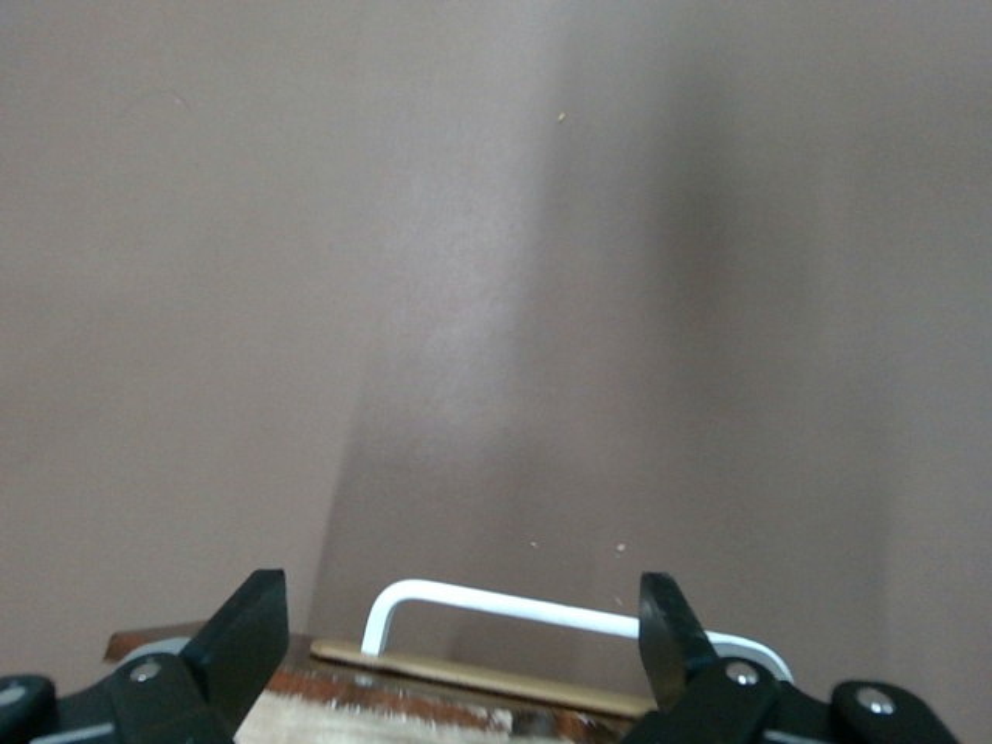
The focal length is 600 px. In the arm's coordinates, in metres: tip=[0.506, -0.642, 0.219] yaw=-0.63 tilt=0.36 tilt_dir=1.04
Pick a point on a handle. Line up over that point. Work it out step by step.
Handle: pixel (408, 589)
Where the gripper would land: (500, 570)
Gap right in the picture ~ -0.058 m
Gap up in the picture ~ -0.011 m
Picture right, in the arm's axes = (cos(yaw), sin(yaw)) = (cos(-0.63), sin(-0.63)) = (0.808, -0.589)
Picture up, in the arm's axes = (-sin(yaw), cos(yaw)) = (0.589, 0.808)
Move = gap right * picture right + gap up * picture up = -0.058 * (0.808, -0.589) + (-0.011) * (0.589, 0.808) = (-0.053, 0.025) m
Target = tip + move = (0.506, -0.642) + (-0.053, 0.025) = (0.453, -0.617) m
Length of the move = sqrt((-0.053)**2 + 0.025**2) = 0.059 m
Lined up already (within 0.02 m)? 0.059 >= 0.02, so no
